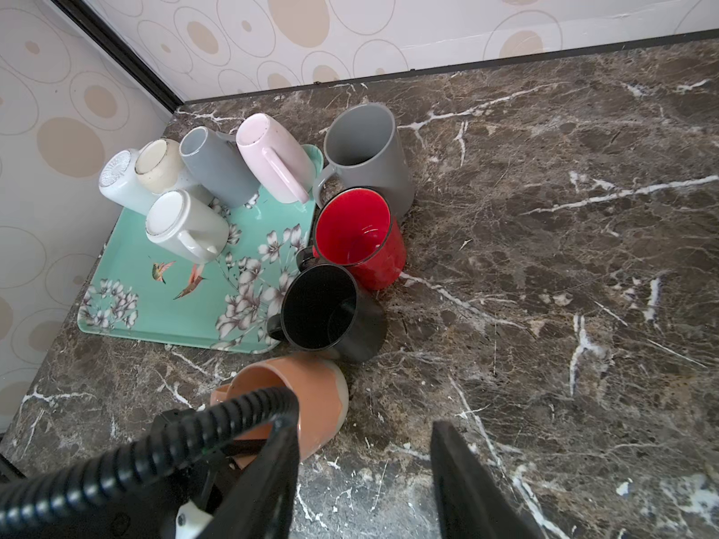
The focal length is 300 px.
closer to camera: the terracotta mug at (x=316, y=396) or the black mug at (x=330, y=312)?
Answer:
Going with the terracotta mug.
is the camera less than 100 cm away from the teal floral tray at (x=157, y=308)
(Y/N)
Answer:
Y
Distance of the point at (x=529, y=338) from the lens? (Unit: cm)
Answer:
Depth: 29.5 cm.
